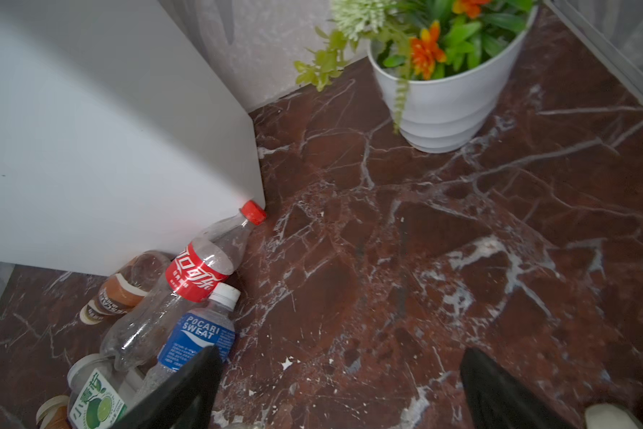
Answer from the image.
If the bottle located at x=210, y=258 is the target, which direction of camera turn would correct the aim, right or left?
Left
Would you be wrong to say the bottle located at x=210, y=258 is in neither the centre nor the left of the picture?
Yes
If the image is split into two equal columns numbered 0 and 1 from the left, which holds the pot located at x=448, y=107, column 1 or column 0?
Column 1
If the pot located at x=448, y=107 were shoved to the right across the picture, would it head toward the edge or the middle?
The edge
